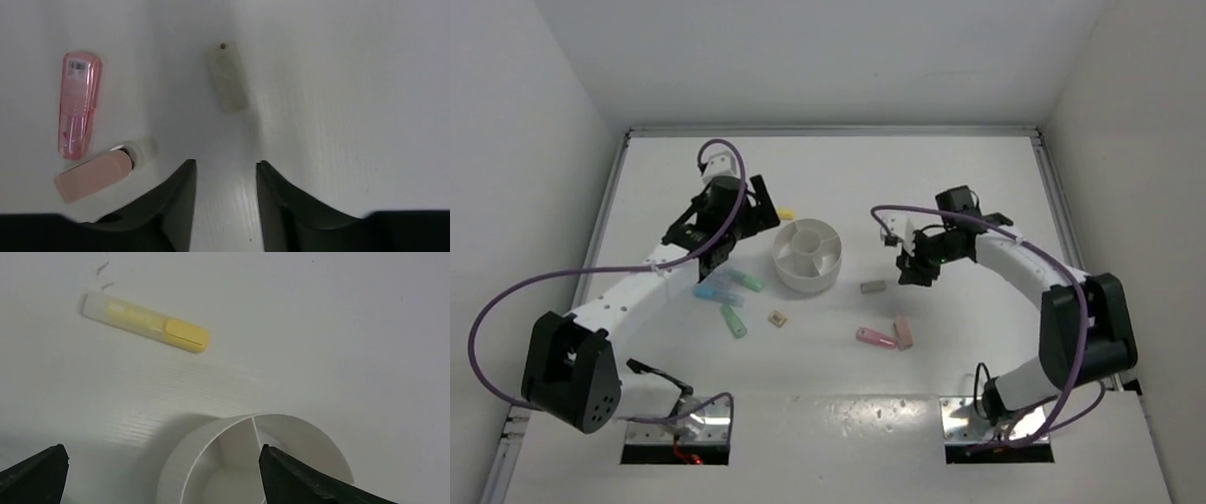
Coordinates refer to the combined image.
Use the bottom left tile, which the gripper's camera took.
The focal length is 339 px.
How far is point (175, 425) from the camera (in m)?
0.318
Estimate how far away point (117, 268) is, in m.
0.312
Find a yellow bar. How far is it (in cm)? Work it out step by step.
Position in the image: (146, 323)
Endpoints: (83, 301), (207, 344)
Size in pixels = √((207 - 83)² + (344 - 301)²) = 131 px
Actual size ≈ 12.0 cm
Distance = focal length × actual size / size in pixels = 339 × 12.0 / 131 = 31.1 cm
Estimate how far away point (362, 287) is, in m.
0.396
